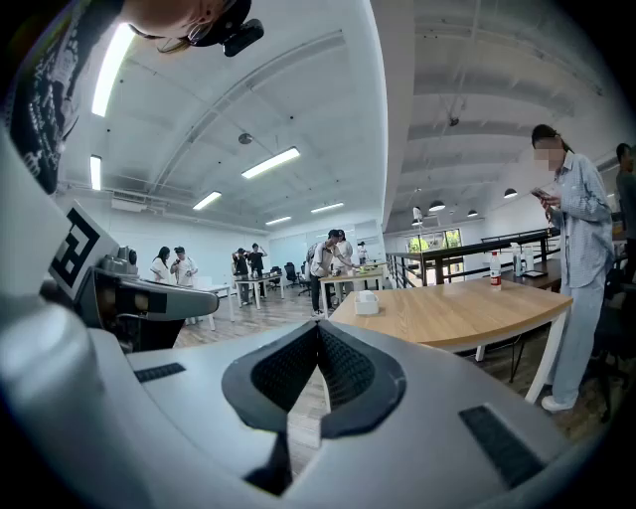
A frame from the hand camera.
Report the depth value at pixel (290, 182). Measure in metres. Approx. 4.57 metres.
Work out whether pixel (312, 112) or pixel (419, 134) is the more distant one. Pixel (419, 134).
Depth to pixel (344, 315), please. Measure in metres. Approx. 0.75 metres.
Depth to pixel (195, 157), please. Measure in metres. Approx. 2.51 metres.
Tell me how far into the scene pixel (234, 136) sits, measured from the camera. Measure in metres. Approx. 2.32 metres.
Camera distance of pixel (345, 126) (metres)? Approx. 2.53 metres.
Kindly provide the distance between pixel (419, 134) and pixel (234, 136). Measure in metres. Approx. 4.04 metres.
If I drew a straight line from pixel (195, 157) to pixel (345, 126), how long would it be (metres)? Approx. 3.38 metres.
